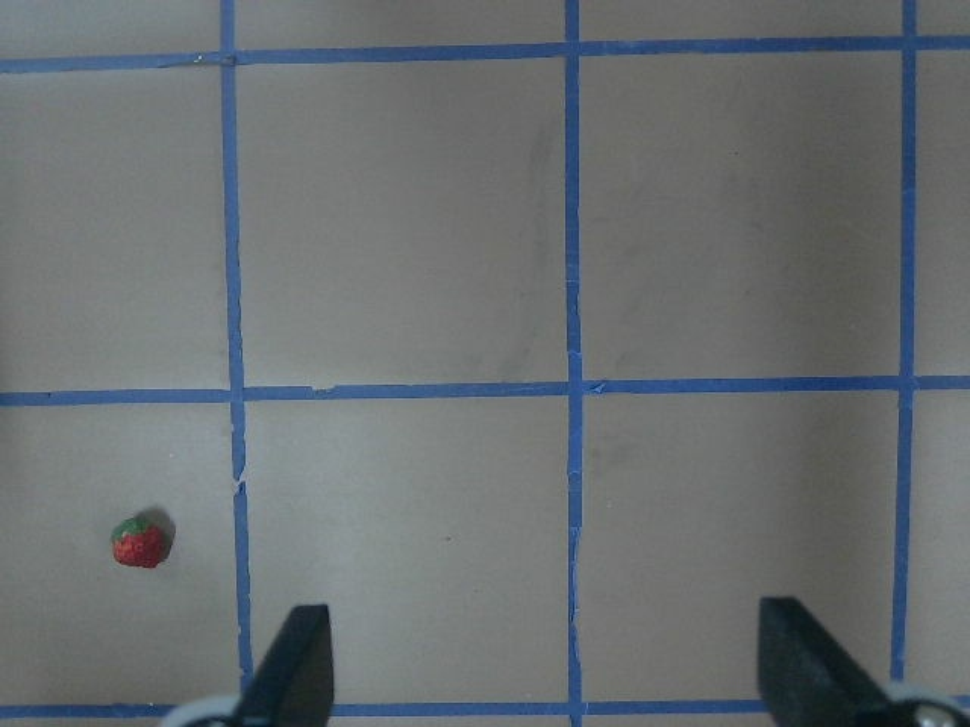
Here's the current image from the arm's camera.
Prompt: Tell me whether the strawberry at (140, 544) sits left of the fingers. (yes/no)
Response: Yes.

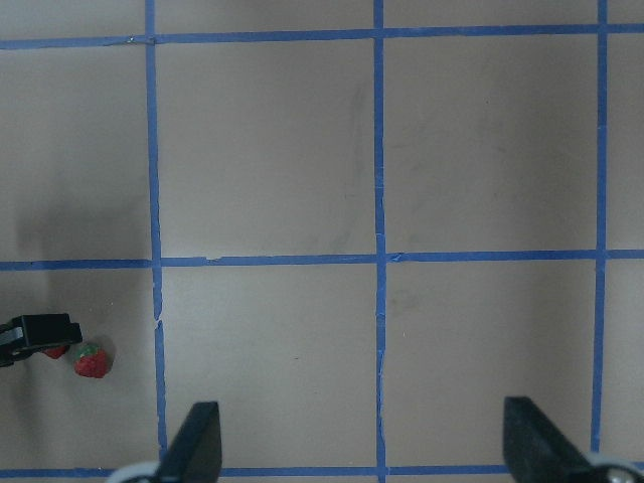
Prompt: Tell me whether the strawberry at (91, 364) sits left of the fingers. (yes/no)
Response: Yes.

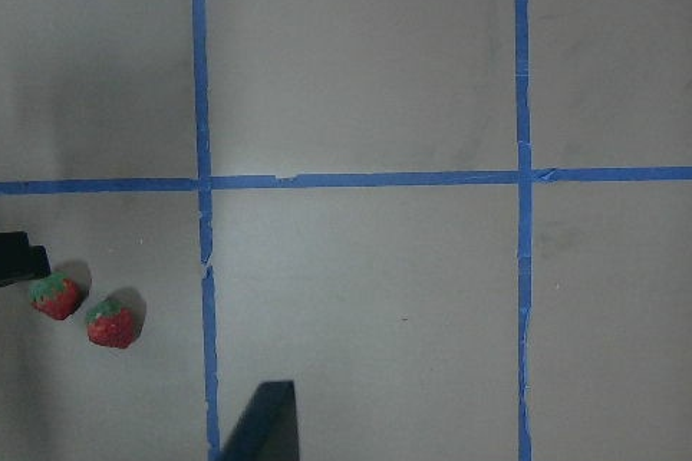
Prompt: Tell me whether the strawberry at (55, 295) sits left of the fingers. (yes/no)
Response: Yes.

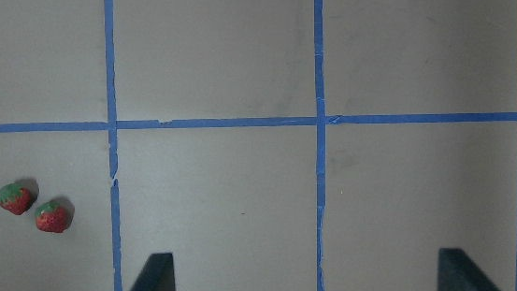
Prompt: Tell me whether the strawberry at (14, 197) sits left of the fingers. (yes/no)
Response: Yes.

